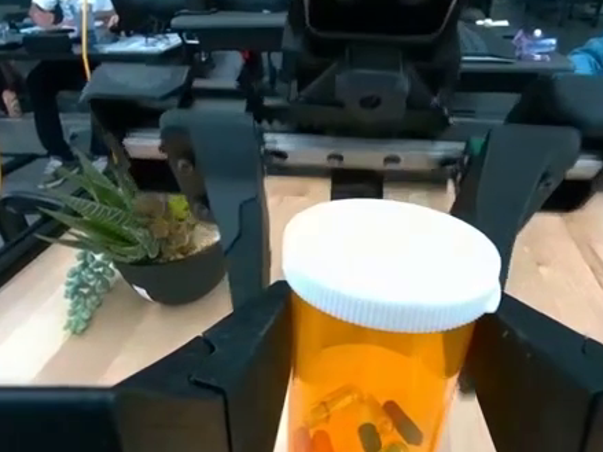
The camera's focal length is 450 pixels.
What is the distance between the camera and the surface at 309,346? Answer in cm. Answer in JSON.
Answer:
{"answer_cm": 8.8}
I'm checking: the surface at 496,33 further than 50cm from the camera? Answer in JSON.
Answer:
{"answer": true}
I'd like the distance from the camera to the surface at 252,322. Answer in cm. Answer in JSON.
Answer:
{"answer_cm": 8.2}
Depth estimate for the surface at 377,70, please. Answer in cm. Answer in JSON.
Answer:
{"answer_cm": 14.5}
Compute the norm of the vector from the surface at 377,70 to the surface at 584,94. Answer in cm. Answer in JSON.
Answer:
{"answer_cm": 6.6}
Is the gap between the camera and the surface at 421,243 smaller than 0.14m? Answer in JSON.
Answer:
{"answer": true}
